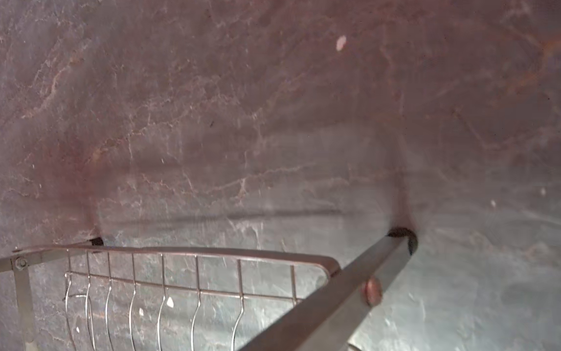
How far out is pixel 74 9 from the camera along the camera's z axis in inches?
13.46

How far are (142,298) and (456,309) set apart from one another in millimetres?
270

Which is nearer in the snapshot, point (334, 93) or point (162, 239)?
point (334, 93)

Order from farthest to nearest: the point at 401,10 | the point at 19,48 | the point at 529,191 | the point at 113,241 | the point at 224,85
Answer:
the point at 19,48
the point at 113,241
the point at 224,85
the point at 401,10
the point at 529,191

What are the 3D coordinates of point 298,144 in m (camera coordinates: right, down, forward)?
(0.011, -0.018, 0.218)

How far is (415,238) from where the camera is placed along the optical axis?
0.184 m

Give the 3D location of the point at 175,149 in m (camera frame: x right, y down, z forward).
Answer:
(-0.091, -0.020, 0.275)

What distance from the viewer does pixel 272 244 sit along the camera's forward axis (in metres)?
0.230

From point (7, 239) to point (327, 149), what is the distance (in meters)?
0.551

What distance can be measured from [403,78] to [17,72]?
1.604 feet

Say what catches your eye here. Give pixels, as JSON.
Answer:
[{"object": "dish rack", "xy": [288, 338]}]

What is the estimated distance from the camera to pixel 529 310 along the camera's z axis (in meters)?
0.162

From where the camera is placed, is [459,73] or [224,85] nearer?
[459,73]

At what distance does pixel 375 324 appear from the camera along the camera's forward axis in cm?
19.7

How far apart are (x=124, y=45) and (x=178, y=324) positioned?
0.805 ft

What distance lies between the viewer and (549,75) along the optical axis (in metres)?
0.158

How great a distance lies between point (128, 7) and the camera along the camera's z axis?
297mm

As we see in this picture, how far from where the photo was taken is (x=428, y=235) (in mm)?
182
